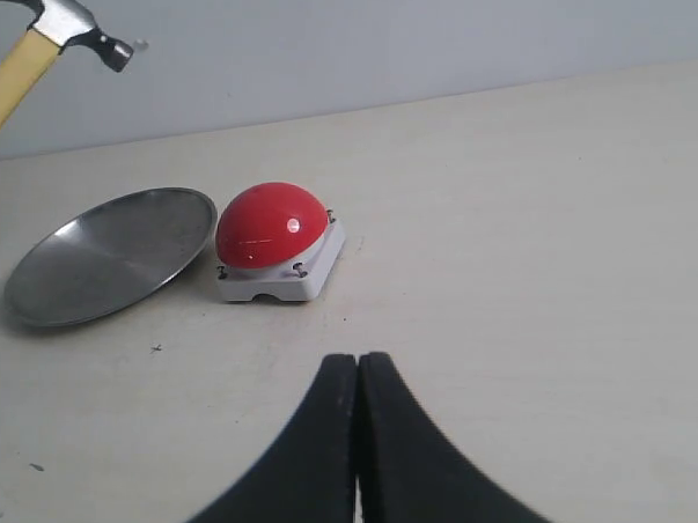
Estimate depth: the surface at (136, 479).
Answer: 356 millimetres from the camera.
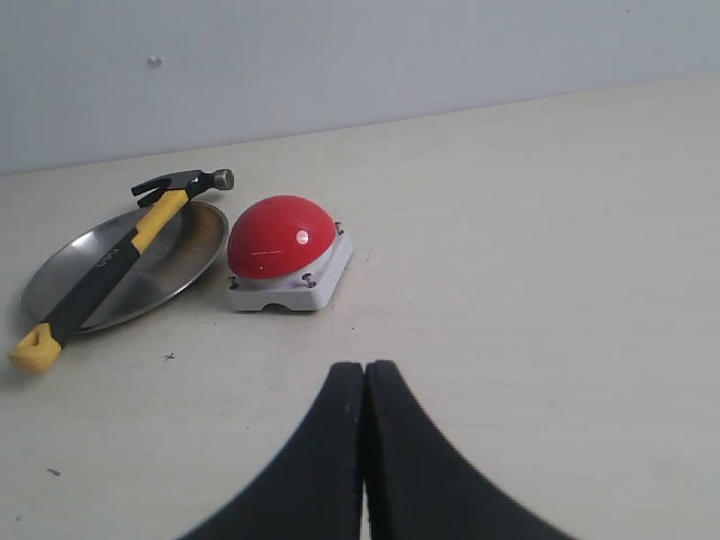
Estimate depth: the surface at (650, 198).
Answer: 457 millimetres from the camera.
